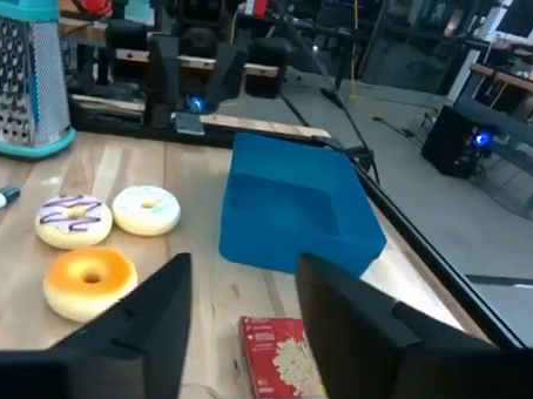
Which side of the image centre is crowded by the orange donut, left or right? Answer: left
Which side of the photo is the orange donut on, right or left? Answer: left
